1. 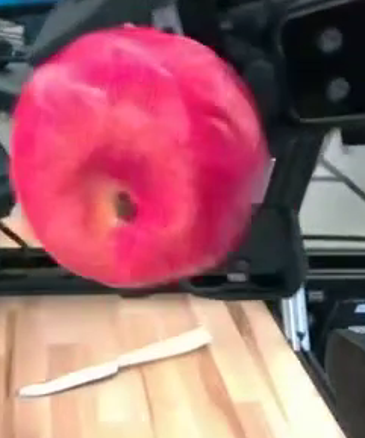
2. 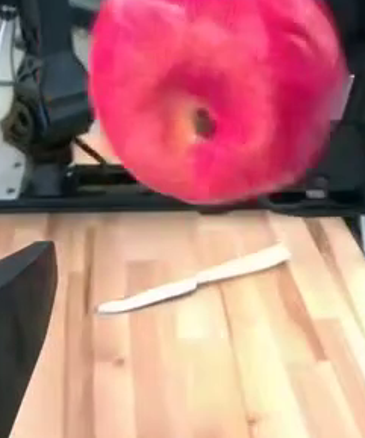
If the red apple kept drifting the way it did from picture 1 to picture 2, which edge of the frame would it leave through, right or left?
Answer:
Right
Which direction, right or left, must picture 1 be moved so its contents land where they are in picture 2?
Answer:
Right
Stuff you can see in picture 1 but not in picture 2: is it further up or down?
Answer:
Up
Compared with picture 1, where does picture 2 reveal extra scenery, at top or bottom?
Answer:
Bottom
